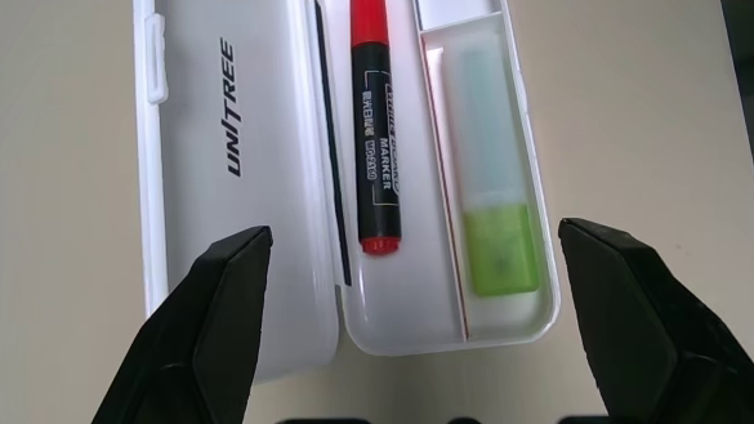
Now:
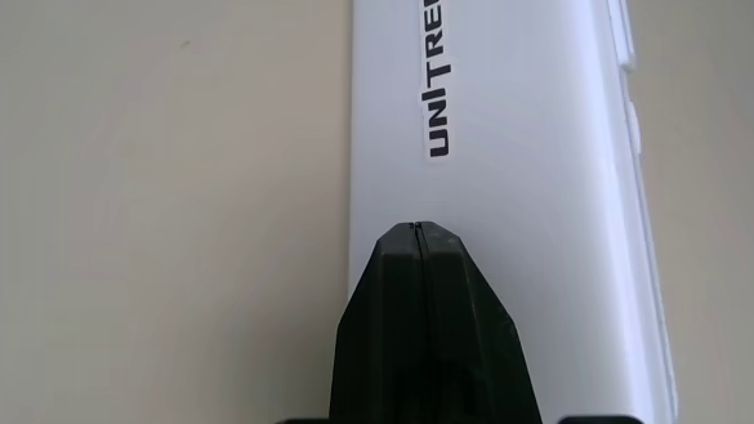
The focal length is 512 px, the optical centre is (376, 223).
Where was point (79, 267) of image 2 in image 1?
[118, 258]
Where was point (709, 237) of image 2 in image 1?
[584, 171]
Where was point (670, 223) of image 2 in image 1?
[555, 163]
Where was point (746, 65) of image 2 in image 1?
[612, 22]
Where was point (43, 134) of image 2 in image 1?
[71, 159]
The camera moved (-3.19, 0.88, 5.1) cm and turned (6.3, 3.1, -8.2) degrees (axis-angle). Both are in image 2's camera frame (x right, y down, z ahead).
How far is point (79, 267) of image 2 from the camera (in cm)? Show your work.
In image 1: (118, 258)
Lens distortion: small
With the camera's turn undone = (118, 258) rotated by (-6.3, -3.1, 8.2) degrees = (73, 276)
Parallax in y = 276 - 267 = 9 px, too small to triangulate
Estimated depth ≈ 19.0 cm
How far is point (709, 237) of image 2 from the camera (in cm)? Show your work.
In image 1: (584, 171)
Lens distortion: small
With the camera's turn undone = (584, 171) rotated by (-6.3, -3.1, 8.2) degrees = (553, 255)
Parallax in x = 553 - 709 = -156 px
Pixels from centre = 553 - 376 = 177 px
Depth = (focal length · move right - pixels from centre · move ahead) / parallax = (512 · (-3.19) - 177 · 5.1) / (-156) = (-1633.28 - 902.7) / (-156) = -2535.98 / (-156) = 16.3 cm
